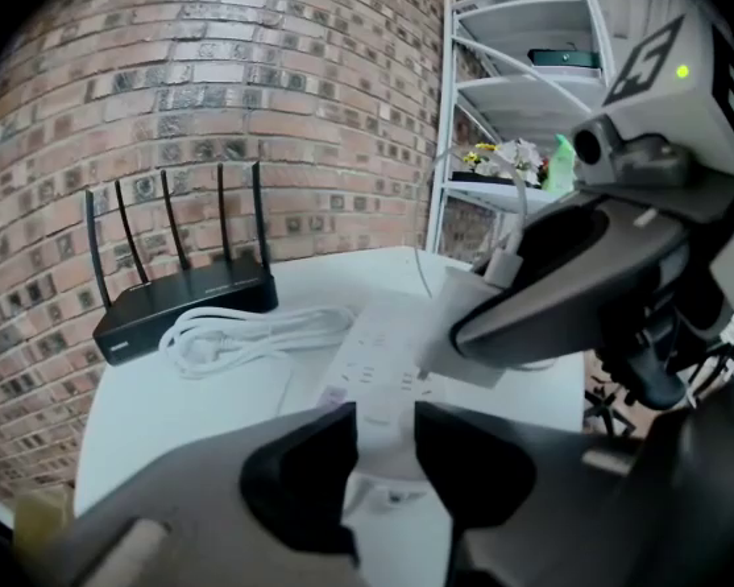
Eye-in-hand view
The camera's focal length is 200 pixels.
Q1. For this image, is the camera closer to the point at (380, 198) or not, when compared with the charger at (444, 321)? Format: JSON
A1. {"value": false}

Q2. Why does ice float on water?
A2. Ice floats because it is less dense than liquid water.

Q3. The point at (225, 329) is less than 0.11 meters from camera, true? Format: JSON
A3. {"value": false}

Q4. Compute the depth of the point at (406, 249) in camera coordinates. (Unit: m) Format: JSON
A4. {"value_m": 0.674}

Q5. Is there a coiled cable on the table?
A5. Yes, a white cable is coiled on the table.

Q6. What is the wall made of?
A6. Brick

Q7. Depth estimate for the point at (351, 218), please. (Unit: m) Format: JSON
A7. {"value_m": 0.567}

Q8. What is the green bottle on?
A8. A white shelf

